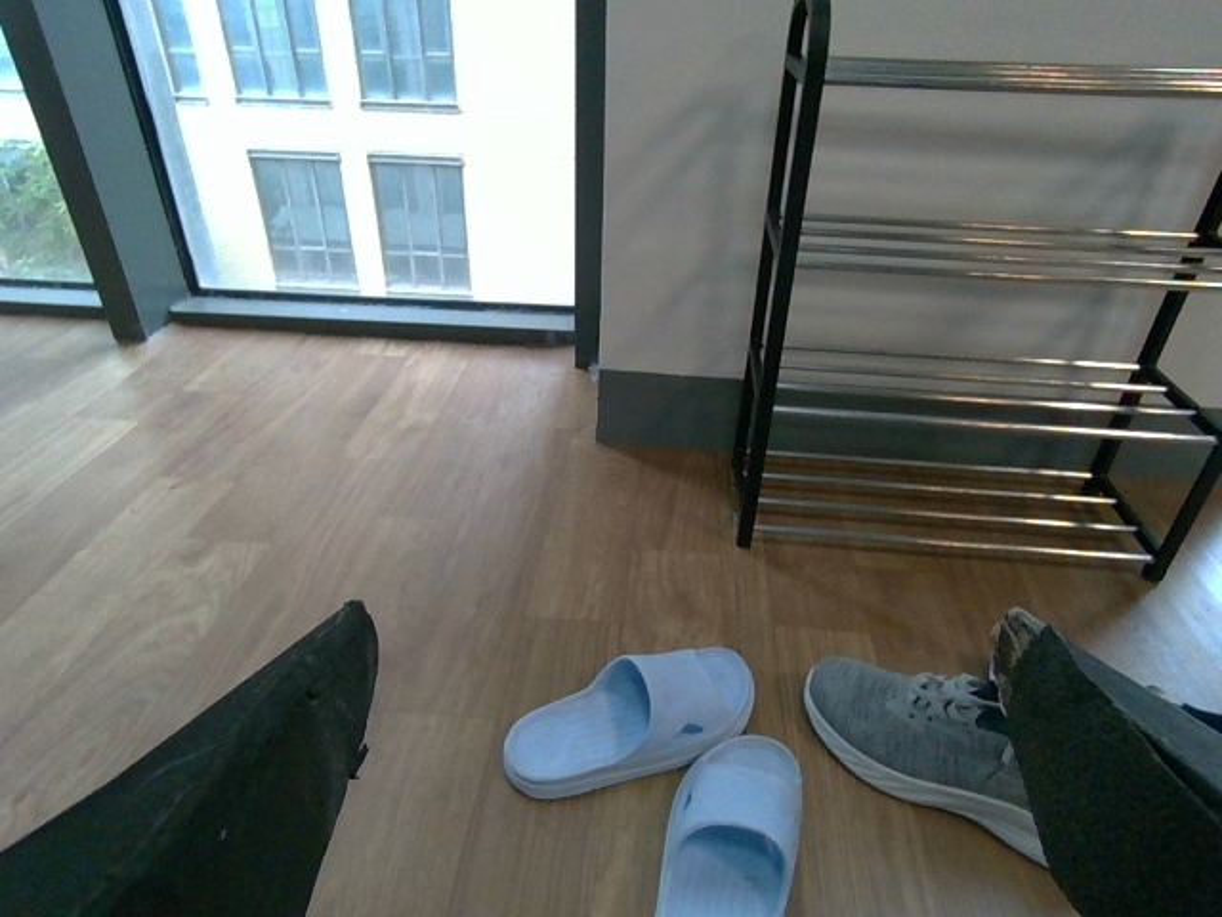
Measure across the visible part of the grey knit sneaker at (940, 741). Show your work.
Real size: about 11.8 cm
Opposite edges: (913, 800), (970, 677)
Apparent size = sqrt((970 - 913)^2 + (800 - 677)^2) = 136 px
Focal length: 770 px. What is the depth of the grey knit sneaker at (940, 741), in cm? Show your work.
Depth = focal length * real size / apparent size = 770 * 11.8 / 136 = 66.8 cm
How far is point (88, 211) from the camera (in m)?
1.320
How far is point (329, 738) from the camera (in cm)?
8.5
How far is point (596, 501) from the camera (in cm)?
96.2
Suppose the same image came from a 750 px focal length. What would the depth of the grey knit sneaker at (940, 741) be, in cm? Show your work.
Depth = focal length * real size / apparent size = 750 * 11.8 / 136 = 65.1 cm
